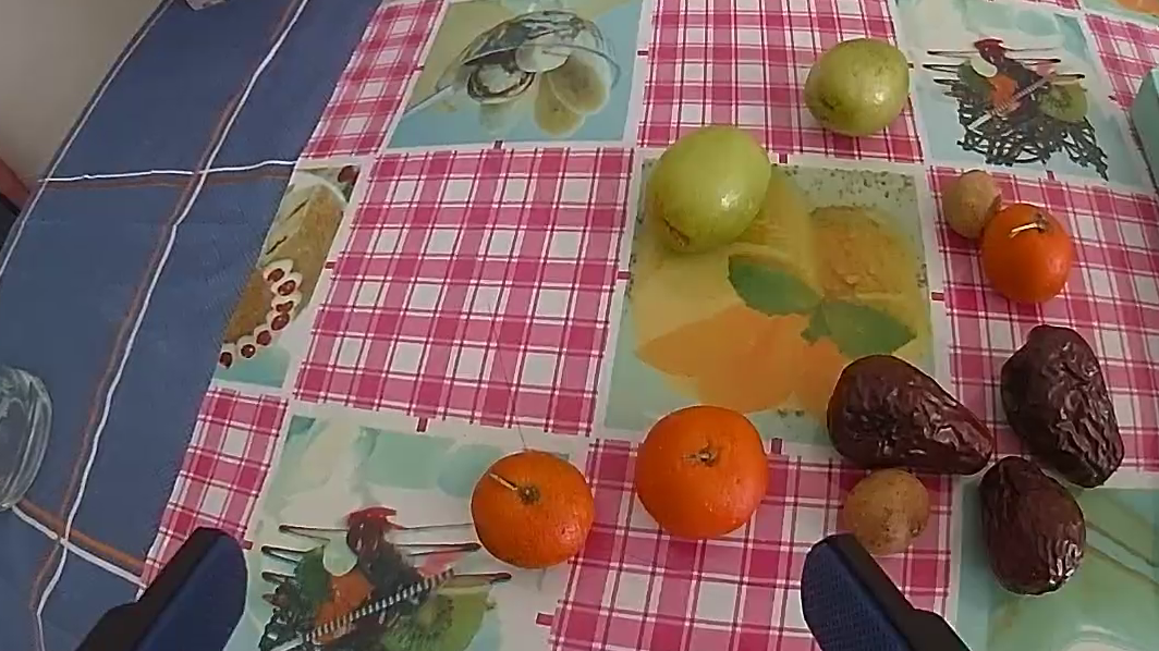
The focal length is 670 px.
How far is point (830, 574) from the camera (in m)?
0.095
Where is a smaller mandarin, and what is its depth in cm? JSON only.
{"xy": [533, 510], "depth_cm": 18.6}
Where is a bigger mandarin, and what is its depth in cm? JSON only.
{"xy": [702, 471], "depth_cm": 17.3}
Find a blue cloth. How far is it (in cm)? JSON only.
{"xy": [158, 225], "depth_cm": 33.8}
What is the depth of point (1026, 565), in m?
0.139
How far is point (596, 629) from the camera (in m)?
0.188
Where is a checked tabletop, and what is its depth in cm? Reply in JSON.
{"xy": [463, 280], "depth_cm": 26.2}
